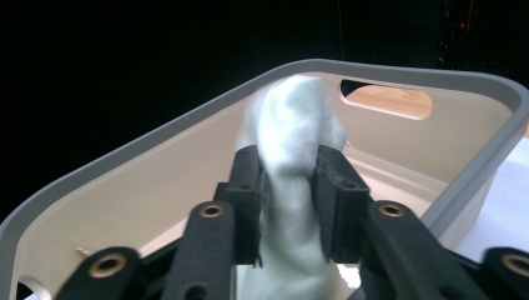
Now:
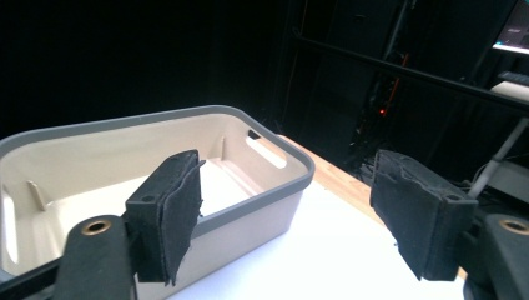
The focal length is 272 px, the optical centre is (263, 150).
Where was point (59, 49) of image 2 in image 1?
[103, 88]
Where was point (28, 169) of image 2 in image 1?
[70, 234]
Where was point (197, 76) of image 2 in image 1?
[241, 66]
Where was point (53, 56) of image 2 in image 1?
[101, 98]
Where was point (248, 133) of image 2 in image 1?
[341, 85]
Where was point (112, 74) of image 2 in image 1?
[159, 95]
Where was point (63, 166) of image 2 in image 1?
[113, 216]
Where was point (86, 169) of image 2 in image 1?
[145, 209]
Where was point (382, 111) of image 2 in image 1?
[463, 25]
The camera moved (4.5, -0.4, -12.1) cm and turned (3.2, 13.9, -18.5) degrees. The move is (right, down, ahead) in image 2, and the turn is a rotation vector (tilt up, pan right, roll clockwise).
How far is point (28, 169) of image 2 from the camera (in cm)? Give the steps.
In image 1: (70, 234)
Lens distortion: small
Corrected for the turn = (70, 234) rotated by (-3.2, -13.9, 18.5) degrees = (-83, 178)
Parallax in x = -83 - 28 = -111 px
Pixels from centre = -83 - 263 = -346 px
Depth = (focal length * move right - pixels from centre * move ahead) / parallax = (272 * 4.5 - (-346) * (-12.1)) / (-111) = (1224 - 4186.6) / (-111) = -2962.6 / (-111) = 26.7 cm
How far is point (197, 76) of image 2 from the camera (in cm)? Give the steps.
In image 1: (241, 66)
Lens distortion: small
Corrected for the turn = (241, 66) rotated by (-3.2, -13.9, 18.5) degrees = (201, 66)
Parallax in y = 66 - 76 = -10 px
Pixels from centre = 66 - 150 = -84 px
Depth = (focal length * move down - pixels from centre * move ahead) / parallax = (272 * (-0.4) - (-84) * (-12.1)) / (-10) = (-108.8 - 1016.4) / (-10) = -1125.2 / (-10) = 112.5 cm
